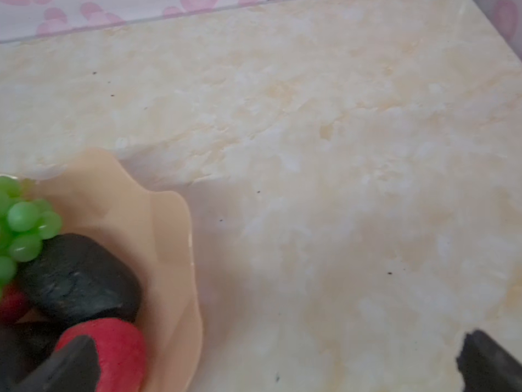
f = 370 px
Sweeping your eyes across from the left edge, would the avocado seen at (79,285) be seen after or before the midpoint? Before.
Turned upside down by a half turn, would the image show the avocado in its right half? Yes.
